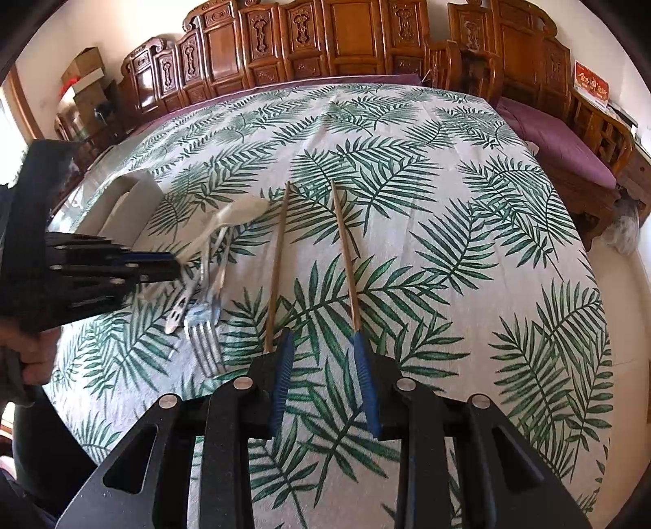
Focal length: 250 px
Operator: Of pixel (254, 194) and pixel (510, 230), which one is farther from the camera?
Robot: pixel (254, 194)
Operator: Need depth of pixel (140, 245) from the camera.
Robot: approximately 258 mm
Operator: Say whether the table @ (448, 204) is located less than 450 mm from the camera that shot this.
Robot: yes
